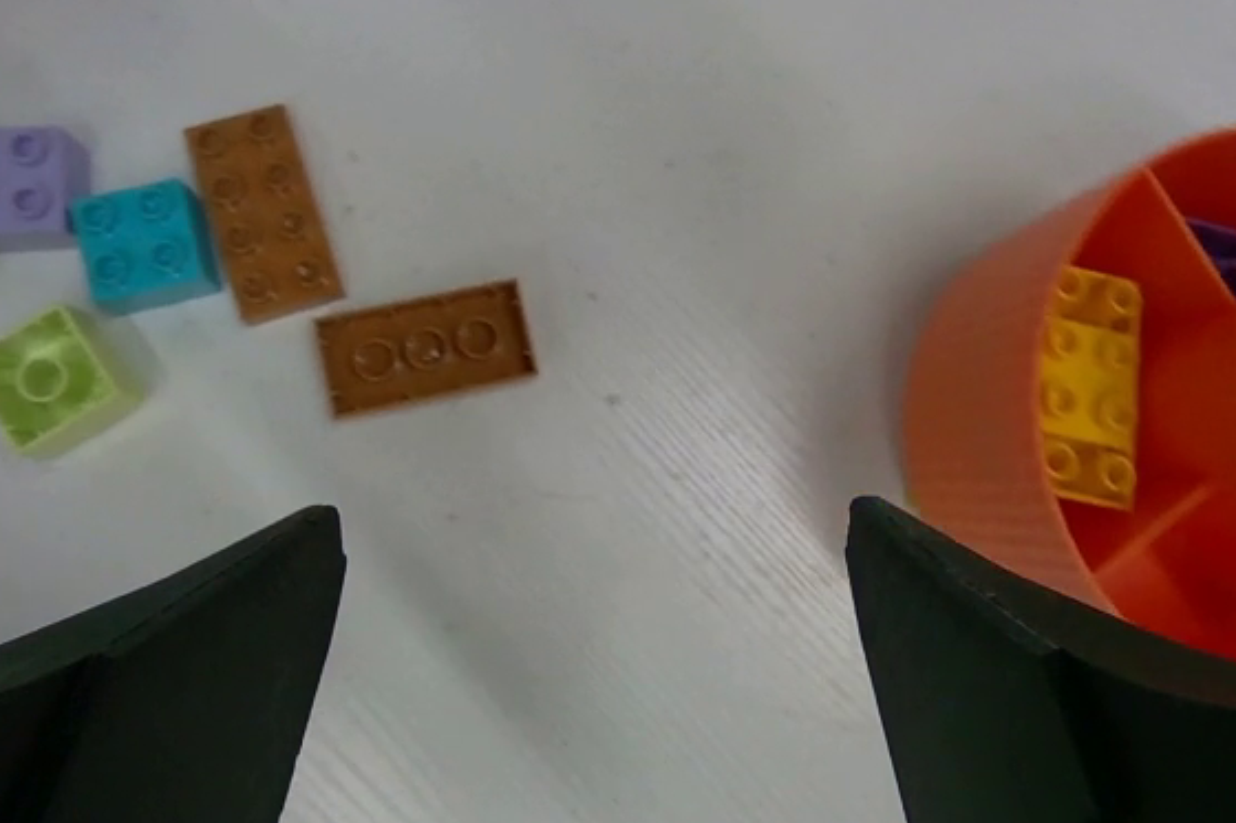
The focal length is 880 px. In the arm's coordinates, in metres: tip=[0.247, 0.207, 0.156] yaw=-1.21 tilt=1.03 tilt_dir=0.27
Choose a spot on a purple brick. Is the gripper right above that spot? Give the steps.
Purple brick: at (14, 179)
Going straight down, the gripper lands at: (546, 531)
Error right in the picture: about -0.155 m
Error up in the picture: about 0.100 m
Picture right, in the arm's axes = (cos(yaw), sin(yaw)) = (cos(-1.21), sin(-1.21)) = (0.353, -0.936)
Picture up, in the arm's axes = (-sin(yaw), cos(yaw)) = (0.936, 0.353)
Move = error right * picture right + error up * picture up = -0.155 * (0.353, -0.936) + 0.100 * (0.936, 0.353) = (0.039, 0.180) m
Target = tip + move = (0.247, 0.207) + (0.039, 0.180) = (0.286, 0.387) m
Distance to move = sqrt(0.039^2 + 0.180^2) = 0.184 m
Lined up (within 0.02 m)? 0.184 >= 0.02, so no
